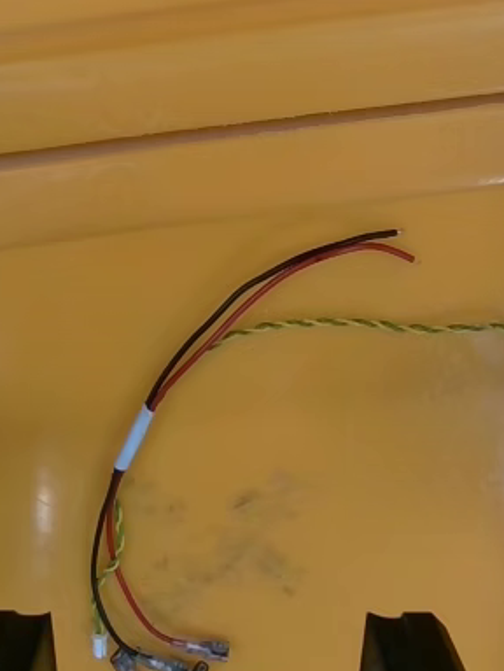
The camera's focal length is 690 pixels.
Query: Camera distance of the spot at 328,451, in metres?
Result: From the viewpoint of this photo, the spot at 328,451 is 0.23 metres away.
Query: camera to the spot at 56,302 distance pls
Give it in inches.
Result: The spot at 56,302 appears at a camera distance of 8 inches.
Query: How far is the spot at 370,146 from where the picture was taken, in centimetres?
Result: In this image, the depth of the spot at 370,146 is roughly 12 centimetres.
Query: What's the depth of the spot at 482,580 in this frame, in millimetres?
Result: The range from the camera to the spot at 482,580 is 253 millimetres.
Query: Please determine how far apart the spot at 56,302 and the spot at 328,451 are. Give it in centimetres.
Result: Measured in 3D, the distance from the spot at 56,302 to the spot at 328,451 is 10 centimetres.
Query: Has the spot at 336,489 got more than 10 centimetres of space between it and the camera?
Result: Yes.
